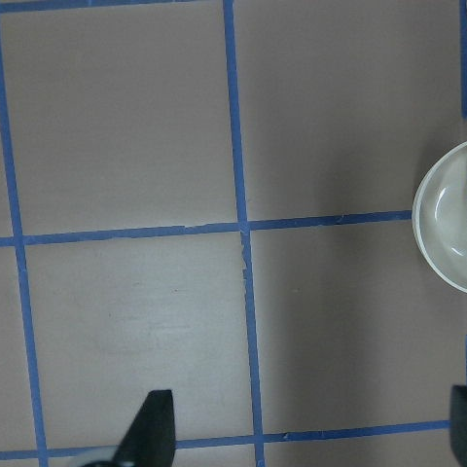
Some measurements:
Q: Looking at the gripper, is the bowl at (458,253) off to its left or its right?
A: right
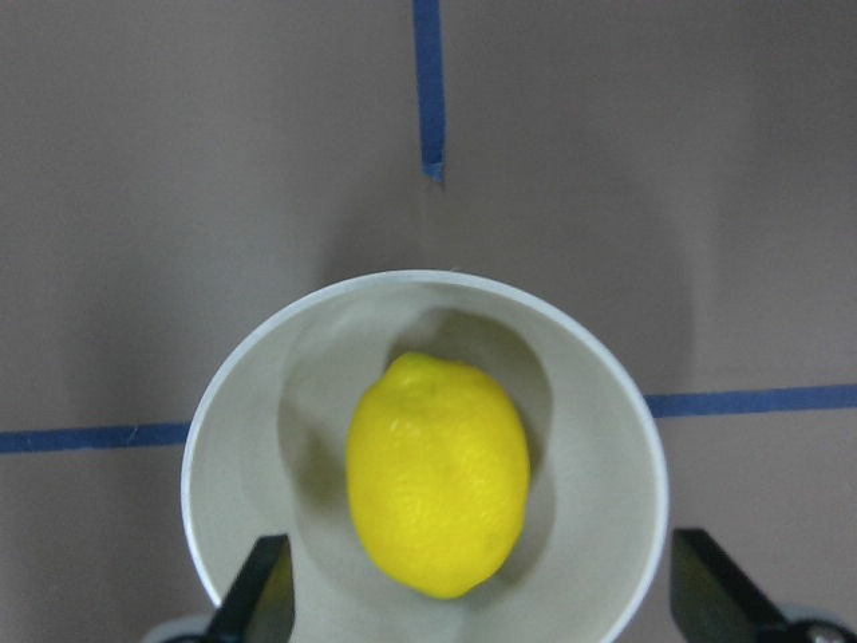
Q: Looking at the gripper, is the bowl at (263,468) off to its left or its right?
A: left
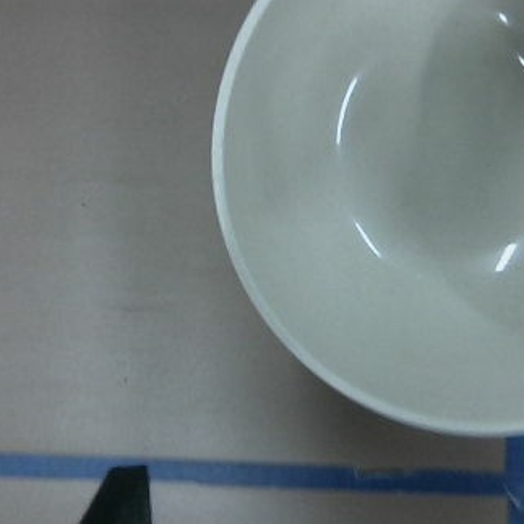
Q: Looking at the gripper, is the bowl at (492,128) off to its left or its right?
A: right
